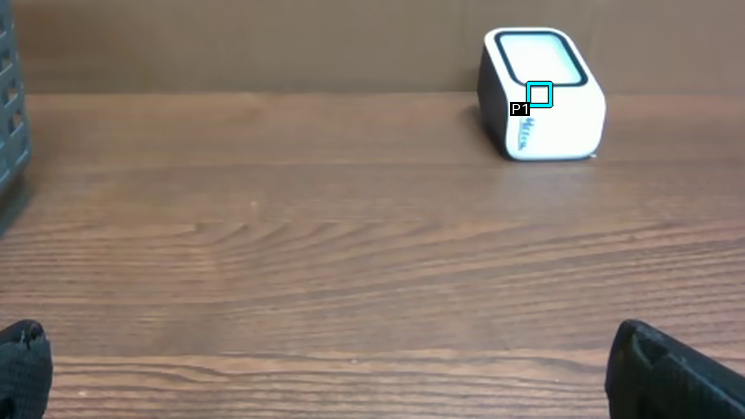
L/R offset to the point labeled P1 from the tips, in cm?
Maybe 19.2 cm to the right.

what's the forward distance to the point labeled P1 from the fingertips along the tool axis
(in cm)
37.3 cm in the pointing direction.

